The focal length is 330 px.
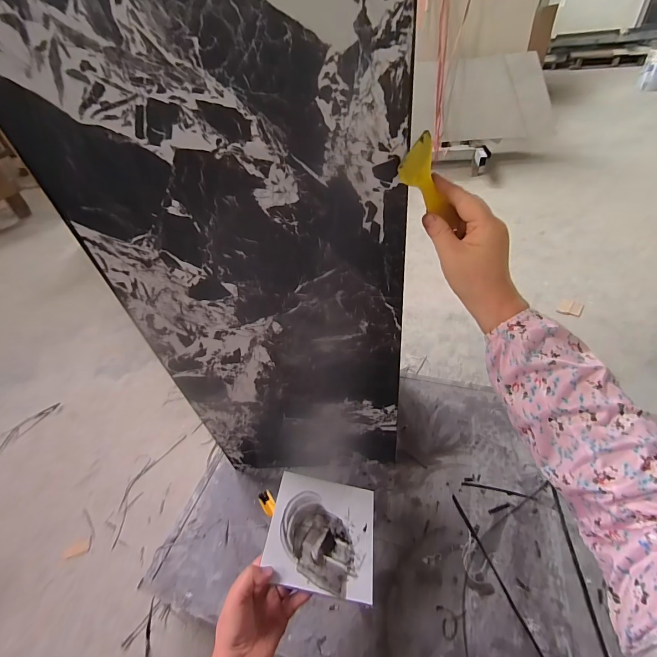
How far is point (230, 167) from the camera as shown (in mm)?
316

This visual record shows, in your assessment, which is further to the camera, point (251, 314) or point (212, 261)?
point (251, 314)

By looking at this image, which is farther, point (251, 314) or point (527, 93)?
point (527, 93)

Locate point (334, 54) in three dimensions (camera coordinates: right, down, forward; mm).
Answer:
(4, -211, 258)

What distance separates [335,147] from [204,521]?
2.353 ft

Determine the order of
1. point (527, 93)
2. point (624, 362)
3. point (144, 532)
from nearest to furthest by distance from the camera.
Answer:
point (144, 532)
point (624, 362)
point (527, 93)

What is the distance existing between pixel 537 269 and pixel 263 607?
1.548 meters

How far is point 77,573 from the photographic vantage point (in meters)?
0.792

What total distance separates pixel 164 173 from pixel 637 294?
1549 mm

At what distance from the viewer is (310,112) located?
0.932 feet

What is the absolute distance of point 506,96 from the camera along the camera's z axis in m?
1.976

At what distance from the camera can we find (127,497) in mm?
903

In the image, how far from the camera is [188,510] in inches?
27.38

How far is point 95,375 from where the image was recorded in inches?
50.43

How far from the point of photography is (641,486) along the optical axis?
24.8cm

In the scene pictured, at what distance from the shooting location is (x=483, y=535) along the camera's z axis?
0.607 meters

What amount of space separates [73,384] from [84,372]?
6.1cm

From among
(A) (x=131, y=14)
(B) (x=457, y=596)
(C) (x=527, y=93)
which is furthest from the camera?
(C) (x=527, y=93)

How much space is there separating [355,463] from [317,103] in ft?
2.153

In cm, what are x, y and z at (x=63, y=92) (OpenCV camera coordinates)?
(-22.0, -19.6, 27.8)

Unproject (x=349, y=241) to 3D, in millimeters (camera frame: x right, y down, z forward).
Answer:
(23, -96, 367)

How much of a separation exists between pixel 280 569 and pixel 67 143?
531 mm
